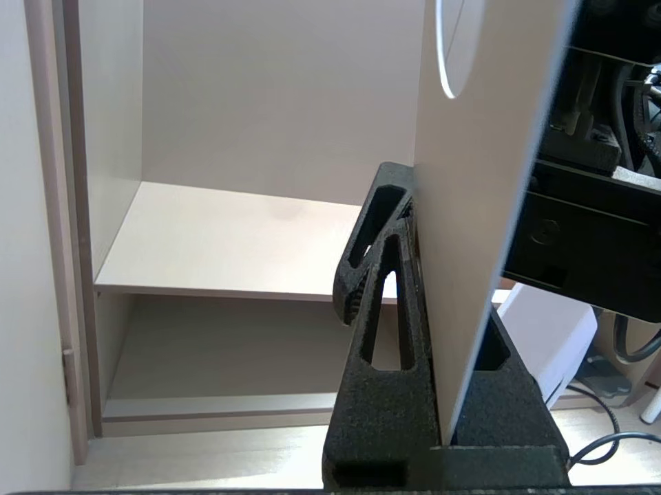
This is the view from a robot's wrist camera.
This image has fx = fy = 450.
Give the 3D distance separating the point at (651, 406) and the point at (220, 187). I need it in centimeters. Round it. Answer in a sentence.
Measured point to point, the point at (651, 406) and the point at (220, 187) are 142 cm apart.
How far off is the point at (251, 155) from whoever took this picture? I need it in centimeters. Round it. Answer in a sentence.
As far as I can tell, the point at (251, 155) is 117 cm from the camera.
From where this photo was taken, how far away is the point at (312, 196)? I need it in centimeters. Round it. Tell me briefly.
The scene depth at the point at (312, 196) is 127 cm.
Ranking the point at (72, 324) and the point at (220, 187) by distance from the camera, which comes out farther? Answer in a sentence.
Comparing the point at (220, 187) and the point at (72, 324), the more distant object is the point at (220, 187).
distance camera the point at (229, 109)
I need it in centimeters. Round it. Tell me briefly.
The depth of the point at (229, 109) is 109 cm.
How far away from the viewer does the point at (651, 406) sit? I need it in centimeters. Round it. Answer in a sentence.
The range from the camera to the point at (651, 406) is 127 cm.
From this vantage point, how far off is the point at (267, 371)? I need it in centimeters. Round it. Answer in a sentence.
Relative to the camera, the point at (267, 371) sits at a depth of 116 cm.
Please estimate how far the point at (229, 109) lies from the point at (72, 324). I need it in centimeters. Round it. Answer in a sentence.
The estimated distance from the point at (72, 324) to the point at (229, 109) is 58 cm.
